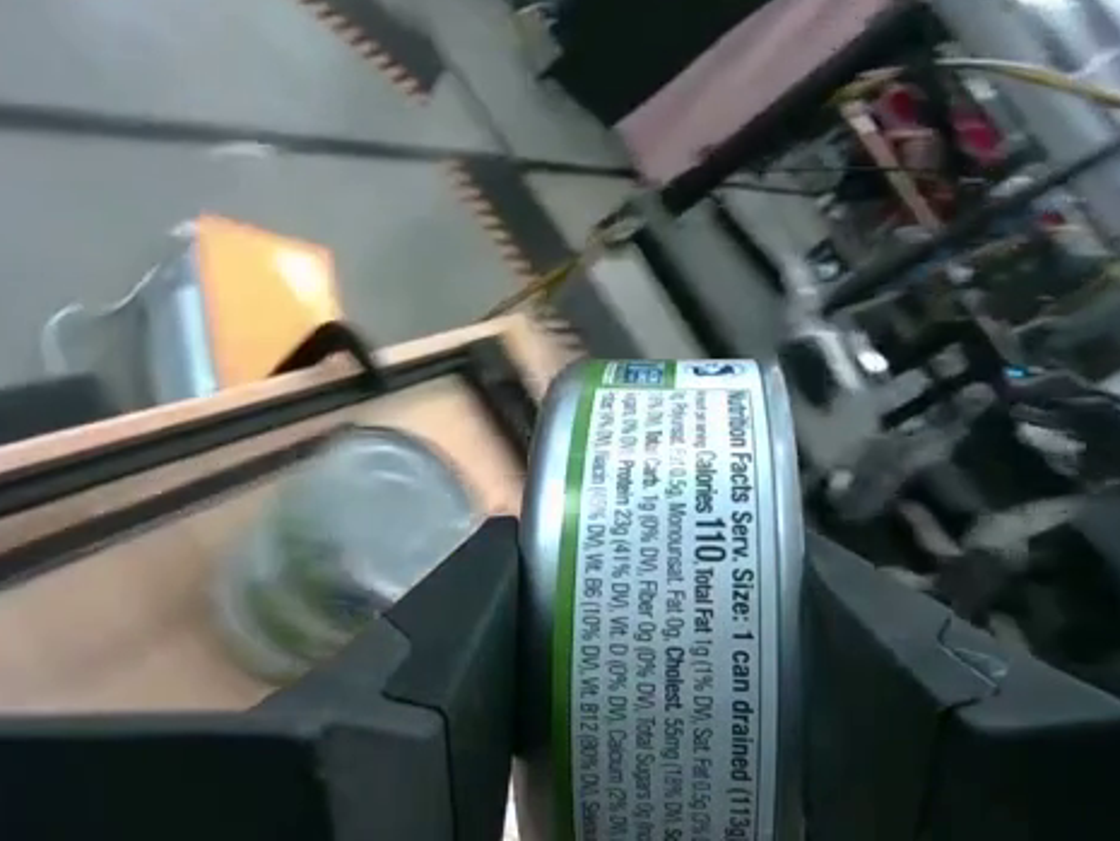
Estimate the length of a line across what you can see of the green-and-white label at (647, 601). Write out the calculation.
Real size ≈ 2.4 cm
Edges: (560, 601), (776, 601)
Apparent size = 776 - 560 = 216 px
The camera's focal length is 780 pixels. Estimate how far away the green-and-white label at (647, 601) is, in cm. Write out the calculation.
Depth = focal length · real size / apparent size = 780 · 2.4 / 216 = 8.7 cm
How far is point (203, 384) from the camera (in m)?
1.349
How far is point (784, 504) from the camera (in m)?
0.091
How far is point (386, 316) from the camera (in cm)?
212.9
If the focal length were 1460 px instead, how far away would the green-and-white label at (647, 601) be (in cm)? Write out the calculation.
Depth = focal length · real size / apparent size = 1460 · 2.4 / 216 = 16.2 cm
